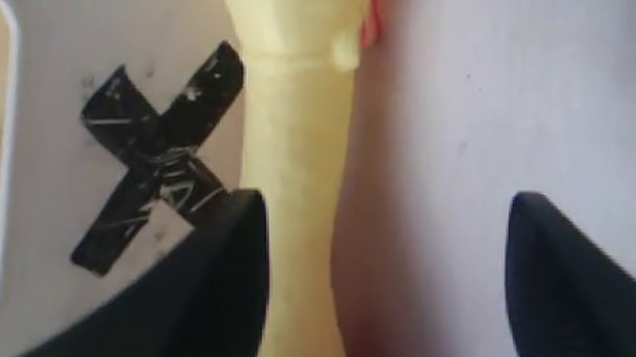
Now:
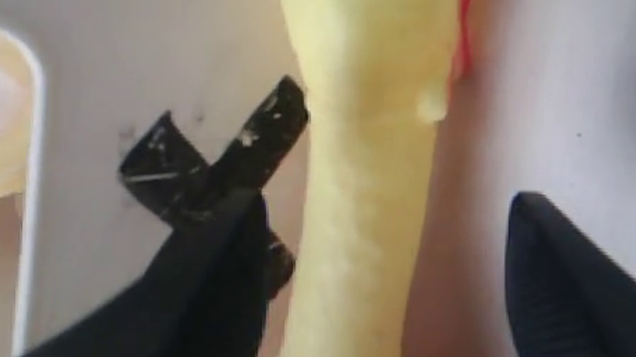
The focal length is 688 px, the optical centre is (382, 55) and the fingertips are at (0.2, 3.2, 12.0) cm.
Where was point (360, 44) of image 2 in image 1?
[283, 0]
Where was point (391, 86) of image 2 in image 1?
[311, 36]
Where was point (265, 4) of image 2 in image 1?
out of view
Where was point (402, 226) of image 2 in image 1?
[328, 155]
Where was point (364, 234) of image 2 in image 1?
[295, 161]
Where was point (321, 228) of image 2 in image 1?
[258, 159]
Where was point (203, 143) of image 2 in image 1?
[153, 95]
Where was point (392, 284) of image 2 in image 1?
[321, 204]
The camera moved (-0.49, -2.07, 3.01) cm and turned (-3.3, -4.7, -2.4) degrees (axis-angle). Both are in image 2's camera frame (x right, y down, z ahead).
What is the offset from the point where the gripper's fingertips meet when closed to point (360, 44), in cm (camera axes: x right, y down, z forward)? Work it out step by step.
Match in image 1: (283, 0)
Lens distortion: small
Without the rotation = (283, 0) rotated by (3.3, 4.7, 2.4) degrees = (343, -42)
Parallax in y = -42 − 44 = -86 px
Pixels from centre = -42 − 55 = -97 px
Depth = (focal length × move down − pixels from centre × move ahead) / parallax = (688 × (-2.07) − (-97) × 3.01) / (-86) = (-1424.16 − (-291.97)) / (-86) = -1132.19 / (-86) = 13.2 cm
Right of the camera = (x − centre x) × depth / focal length = (360 − 382) × 13.2 / 688 = -0.4 cm
Down from the camera = (y − centre y) × depth / focal length = (44 − 55) × 13.2 / 688 = -0.2 cm
From the fingertips = (right, down, depth) − fingertips = (-0.4, -0.2, 13.2) − (0.2, 3.2, 12.0) = (-0.6, -3.4, 1.2) cm
Would closing now pinch that exact spot? no
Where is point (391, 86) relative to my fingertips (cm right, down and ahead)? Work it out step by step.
Match in image 1: (311, 36)
Lens distortion: small
Without the rotation = (311, 36) rotated by (3.3, 4.7, 2.4) degrees = (369, -5)
Parallax in y = -5 − 86 = -91 px
Pixels from centre = -5 − 55 = -60 px
Depth = (focal length × move down − pixels from centre × move ahead) / parallax = (688 × (-2.07) − (-60) × 3.01) / (-91) = (-1424.16 − (-180.6)) / (-91) = -1243.56 / (-91) = 13.7 cm
Right of the camera = (x − centre x) × depth / focal length = (391 − 382) × 13.7 / 688 = 0.2 cm
Down from the camera = (y − centre y) × depth / focal length = (86 − 55) × 13.7 / 688 = 0.6 cm
From the fingertips = (right, down, depth) − fingertips = (0.2, 0.6, 13.7) − (0.2, 3.2, 12.0) = (0.0, -2.6, 1.7) cm
Would closing now pinch that exact spot? no
